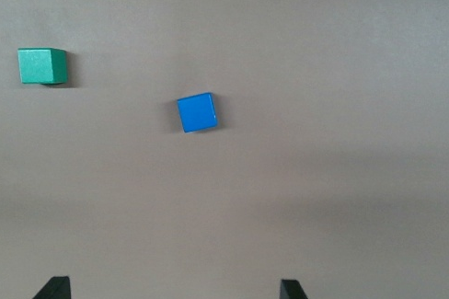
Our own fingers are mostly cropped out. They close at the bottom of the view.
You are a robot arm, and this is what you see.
The forward offset of the green block @ column 41, row 64 from the gripper's fingertips along the tool axis is 35.7 cm.
Relative to where the jaws point in the wrist view, the blue block @ column 197, row 108 is 9.0 cm up.
The axial distance from the jaws to the blue block @ column 197, row 108 is 36.1 cm.
In my own camera frame, to point at the green block @ column 41, row 64 I have to go up.
